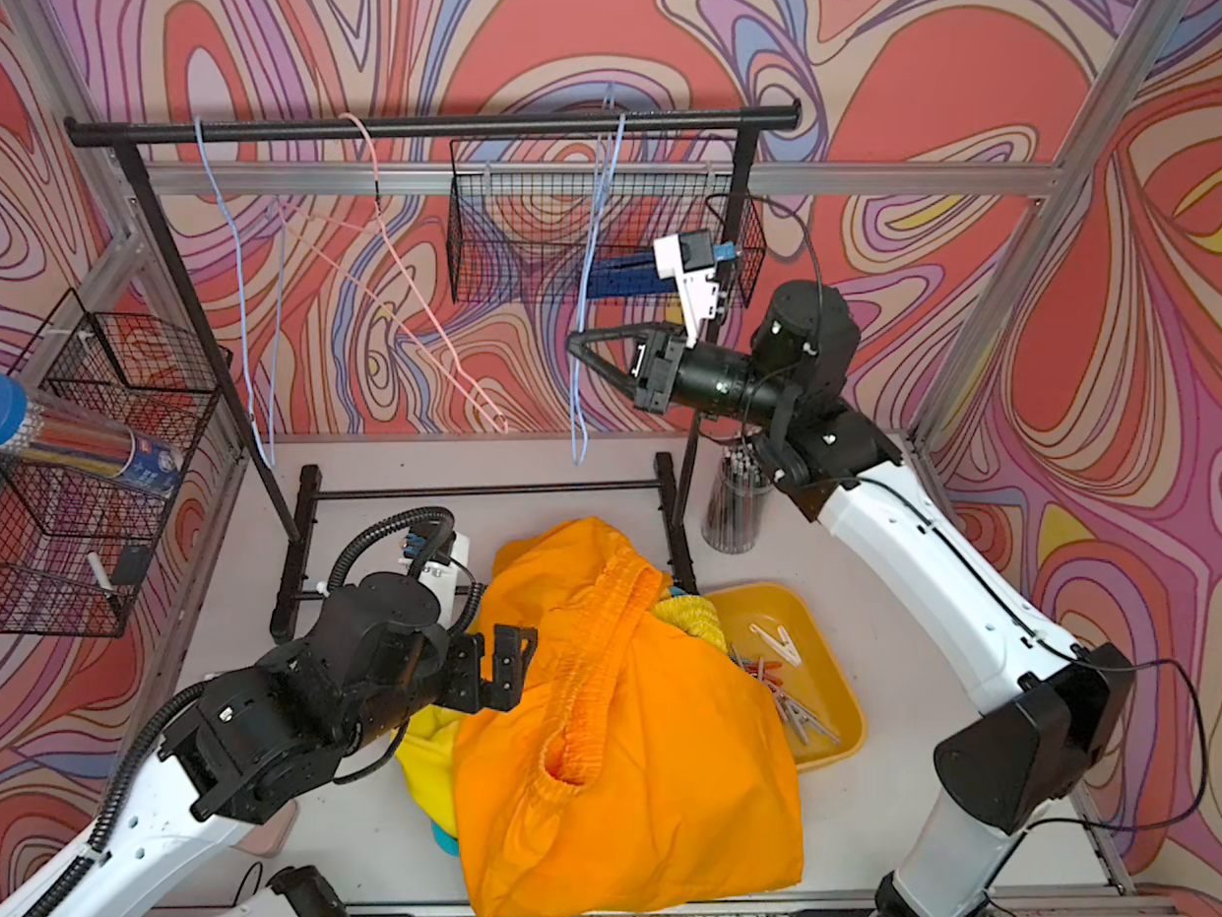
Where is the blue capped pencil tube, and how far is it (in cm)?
(152, 465), 76.6 cm
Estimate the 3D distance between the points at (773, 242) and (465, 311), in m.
0.452
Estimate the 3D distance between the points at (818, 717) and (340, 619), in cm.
68.4
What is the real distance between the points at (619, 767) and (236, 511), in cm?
73.5
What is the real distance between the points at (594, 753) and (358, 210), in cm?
74.5
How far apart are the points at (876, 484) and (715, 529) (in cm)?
53.4
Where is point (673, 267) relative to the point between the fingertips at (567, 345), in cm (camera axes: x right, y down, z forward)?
8.4, -5.1, -5.5
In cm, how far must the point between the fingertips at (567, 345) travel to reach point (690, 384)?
11.6
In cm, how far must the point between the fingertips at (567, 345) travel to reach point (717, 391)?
13.8
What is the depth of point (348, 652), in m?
0.448
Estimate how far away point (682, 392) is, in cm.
60.6
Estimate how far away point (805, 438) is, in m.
0.549
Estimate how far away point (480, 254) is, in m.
1.023
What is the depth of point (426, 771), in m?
0.750
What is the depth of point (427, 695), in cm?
54.0
